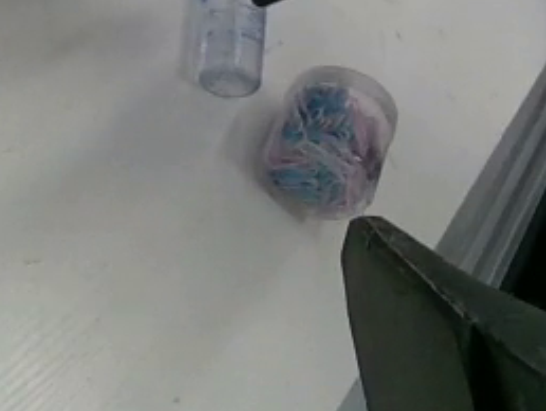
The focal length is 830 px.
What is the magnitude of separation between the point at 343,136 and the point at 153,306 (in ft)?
0.41

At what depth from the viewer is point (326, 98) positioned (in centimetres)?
41.5

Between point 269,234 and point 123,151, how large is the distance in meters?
0.09

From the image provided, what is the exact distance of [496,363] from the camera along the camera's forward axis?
0.285ft

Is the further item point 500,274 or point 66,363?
point 500,274

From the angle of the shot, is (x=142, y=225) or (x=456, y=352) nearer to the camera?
(x=456, y=352)

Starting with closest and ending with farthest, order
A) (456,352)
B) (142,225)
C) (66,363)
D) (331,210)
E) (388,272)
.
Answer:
(456,352)
(388,272)
(66,363)
(142,225)
(331,210)

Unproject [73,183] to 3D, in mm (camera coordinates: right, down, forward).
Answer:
(-86, -9, 351)

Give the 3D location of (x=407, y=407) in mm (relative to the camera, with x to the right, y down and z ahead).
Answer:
(17, 26, 114)

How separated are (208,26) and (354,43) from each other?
13.2 cm

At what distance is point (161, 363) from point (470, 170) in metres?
0.29

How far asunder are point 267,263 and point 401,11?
235 mm

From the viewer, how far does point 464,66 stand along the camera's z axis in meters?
0.60

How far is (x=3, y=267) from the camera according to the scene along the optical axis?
1.045ft

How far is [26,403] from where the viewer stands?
31.1 centimetres

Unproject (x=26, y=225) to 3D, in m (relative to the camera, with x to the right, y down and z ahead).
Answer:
(-0.100, 0.008, 0.331)

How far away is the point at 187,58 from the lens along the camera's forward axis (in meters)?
0.42

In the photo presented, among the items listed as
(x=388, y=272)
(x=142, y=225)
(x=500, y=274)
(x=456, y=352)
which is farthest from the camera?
(x=500, y=274)

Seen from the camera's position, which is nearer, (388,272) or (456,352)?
(456,352)

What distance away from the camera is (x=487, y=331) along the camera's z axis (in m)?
0.09

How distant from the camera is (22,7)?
35.7 cm

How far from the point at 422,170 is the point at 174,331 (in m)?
0.22

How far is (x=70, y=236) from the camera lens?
34.4cm
